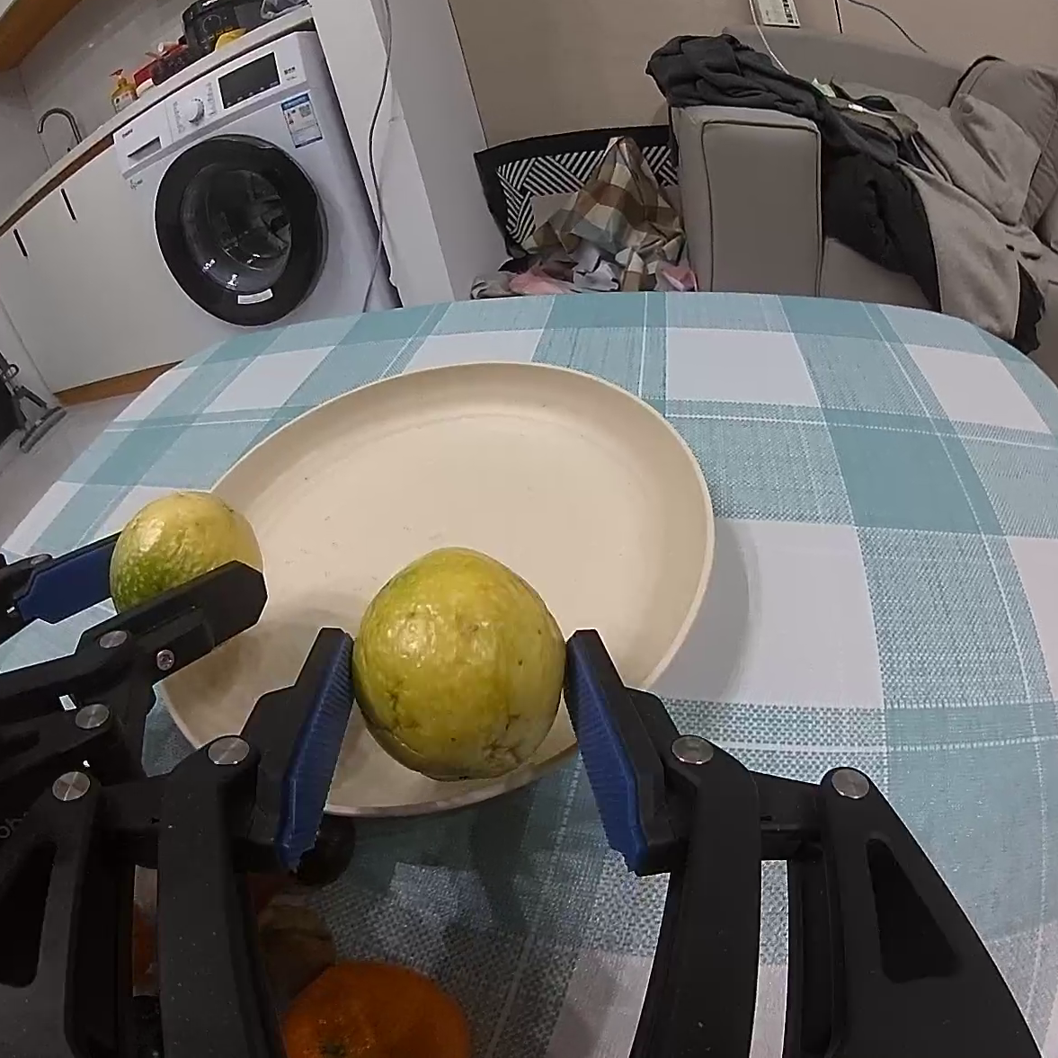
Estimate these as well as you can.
Prompt: Where would you grab the washing machine at pixel x=215, y=208, its left or right side, to pull it in toward the middle of the image?
Response: right

Prompt: With x increasing rightward, is the step dx from the washing machine at pixel x=215, y=208 to the image centre positive?
Response: yes

